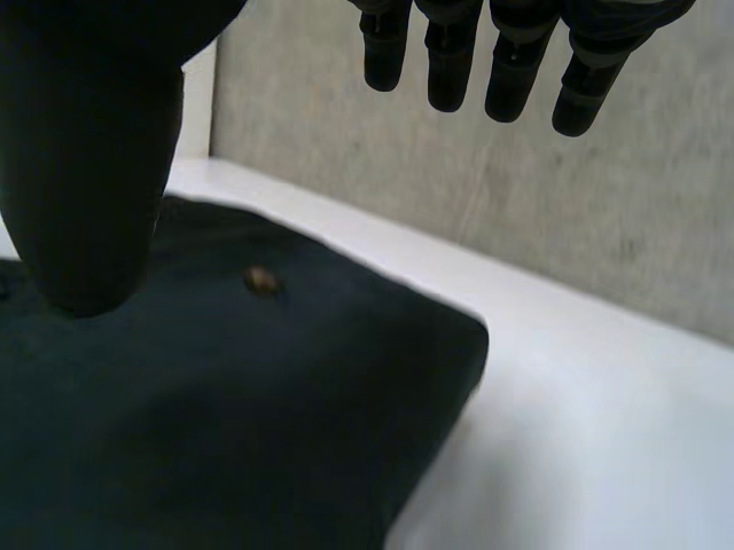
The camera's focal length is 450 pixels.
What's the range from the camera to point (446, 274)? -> Depth: 53.2 centimeters.
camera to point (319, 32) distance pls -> It's about 73.2 centimeters away.
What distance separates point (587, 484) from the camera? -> The depth is 24.8 centimeters.
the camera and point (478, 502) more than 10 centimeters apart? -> yes
